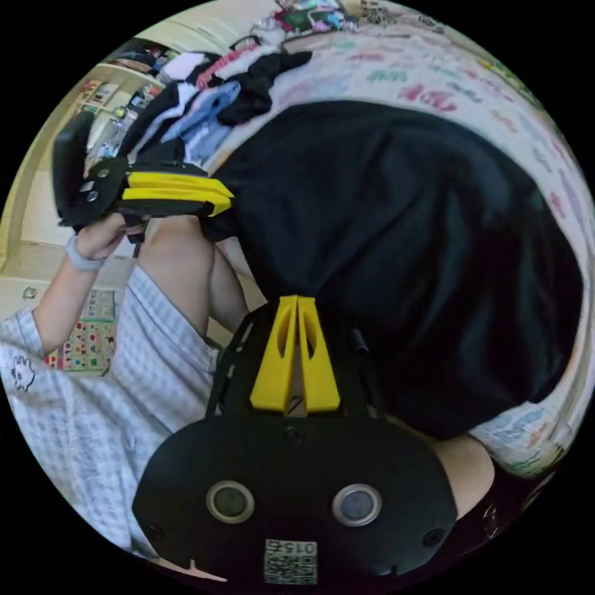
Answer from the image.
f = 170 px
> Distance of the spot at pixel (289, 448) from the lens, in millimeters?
It's roughly 41 mm from the lens.
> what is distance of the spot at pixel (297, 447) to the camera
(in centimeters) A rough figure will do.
Its depth is about 4 cm.
